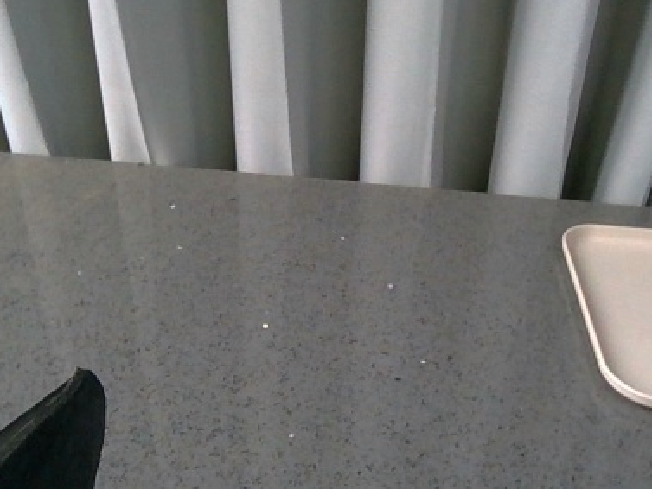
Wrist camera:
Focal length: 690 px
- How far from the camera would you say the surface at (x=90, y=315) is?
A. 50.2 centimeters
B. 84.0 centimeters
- A
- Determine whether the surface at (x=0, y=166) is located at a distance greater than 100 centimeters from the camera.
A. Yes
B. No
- B
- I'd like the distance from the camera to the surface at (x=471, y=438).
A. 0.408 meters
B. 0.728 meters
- A
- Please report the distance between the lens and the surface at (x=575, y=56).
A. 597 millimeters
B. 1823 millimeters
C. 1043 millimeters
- A
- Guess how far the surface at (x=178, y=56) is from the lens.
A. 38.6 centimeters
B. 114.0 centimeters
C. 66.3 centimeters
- C
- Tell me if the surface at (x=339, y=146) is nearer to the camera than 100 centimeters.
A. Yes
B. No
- A
